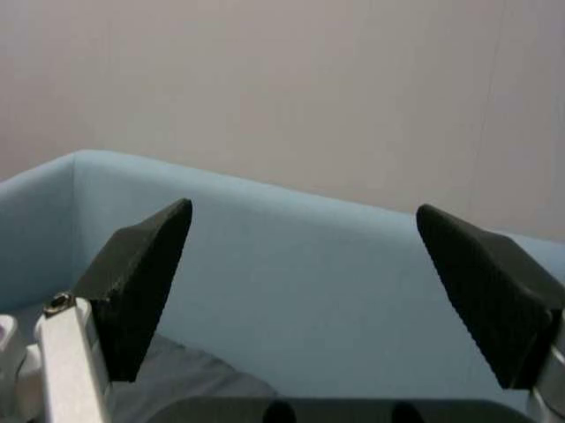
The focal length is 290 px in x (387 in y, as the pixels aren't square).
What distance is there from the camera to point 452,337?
23.00 inches

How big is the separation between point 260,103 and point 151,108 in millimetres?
385

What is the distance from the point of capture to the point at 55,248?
89.9 centimetres

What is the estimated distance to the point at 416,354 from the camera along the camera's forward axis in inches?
24.13

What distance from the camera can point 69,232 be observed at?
92.7 cm

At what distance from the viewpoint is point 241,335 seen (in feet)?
2.478

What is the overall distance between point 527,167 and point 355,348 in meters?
0.482

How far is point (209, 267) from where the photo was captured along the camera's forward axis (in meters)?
0.768

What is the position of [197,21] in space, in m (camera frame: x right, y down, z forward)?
(-0.241, -0.419, 0.824)

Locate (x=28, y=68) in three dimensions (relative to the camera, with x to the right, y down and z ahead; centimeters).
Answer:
(-97.6, -42.2, 109.3)

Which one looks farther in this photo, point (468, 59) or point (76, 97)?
point (76, 97)

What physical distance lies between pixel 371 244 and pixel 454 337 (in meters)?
0.217

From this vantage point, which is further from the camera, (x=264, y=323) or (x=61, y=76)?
(x=61, y=76)

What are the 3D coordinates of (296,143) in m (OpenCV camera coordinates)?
(0.043, -0.142, 0.771)

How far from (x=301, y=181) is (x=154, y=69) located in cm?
54.4

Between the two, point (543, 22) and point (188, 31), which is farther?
point (188, 31)

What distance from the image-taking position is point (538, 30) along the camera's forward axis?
58.3 centimetres

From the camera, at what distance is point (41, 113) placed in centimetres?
110.1

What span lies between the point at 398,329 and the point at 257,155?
0.490 meters

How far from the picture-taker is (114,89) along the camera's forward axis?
95.9cm

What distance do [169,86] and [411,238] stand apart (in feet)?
2.503
